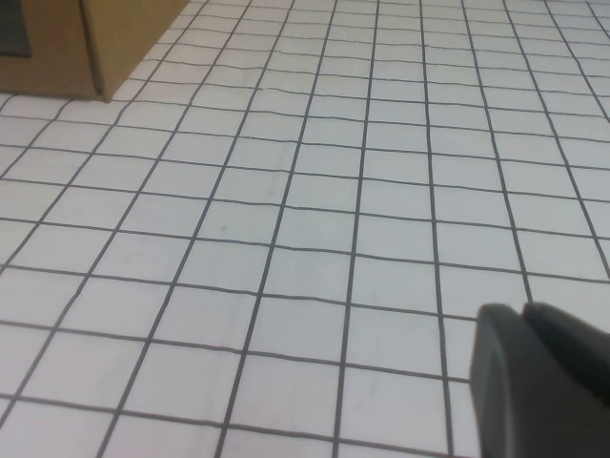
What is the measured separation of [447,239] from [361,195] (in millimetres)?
59

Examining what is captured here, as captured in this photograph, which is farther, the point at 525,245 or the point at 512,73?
the point at 512,73

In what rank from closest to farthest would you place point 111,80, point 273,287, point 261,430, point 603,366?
point 603,366 < point 261,430 < point 273,287 < point 111,80

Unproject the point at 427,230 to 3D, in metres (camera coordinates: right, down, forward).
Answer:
(0.071, -0.003, 0.314)

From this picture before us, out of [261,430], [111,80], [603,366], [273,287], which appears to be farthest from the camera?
[111,80]

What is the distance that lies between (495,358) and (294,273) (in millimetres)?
194

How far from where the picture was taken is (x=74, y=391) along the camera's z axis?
240 mm

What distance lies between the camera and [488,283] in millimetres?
284

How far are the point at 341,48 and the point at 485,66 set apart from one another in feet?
0.40

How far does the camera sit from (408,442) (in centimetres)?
22.0

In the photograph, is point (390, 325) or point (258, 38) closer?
point (390, 325)

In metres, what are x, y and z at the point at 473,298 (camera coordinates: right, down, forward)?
(0.084, 0.030, 0.276)

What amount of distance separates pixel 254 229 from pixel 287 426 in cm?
12.2

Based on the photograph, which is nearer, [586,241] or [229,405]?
[229,405]

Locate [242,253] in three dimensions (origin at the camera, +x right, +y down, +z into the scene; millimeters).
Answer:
(-29, 9, 303)

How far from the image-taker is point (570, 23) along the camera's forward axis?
53.6cm

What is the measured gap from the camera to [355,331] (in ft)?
0.86

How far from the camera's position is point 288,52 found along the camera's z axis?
0.50m

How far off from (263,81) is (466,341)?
28.1 cm

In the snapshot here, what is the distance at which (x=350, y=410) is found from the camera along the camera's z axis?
23.0cm

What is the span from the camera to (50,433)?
226 millimetres

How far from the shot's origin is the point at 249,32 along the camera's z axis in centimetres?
53.3

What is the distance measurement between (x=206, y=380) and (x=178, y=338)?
0.090 feet
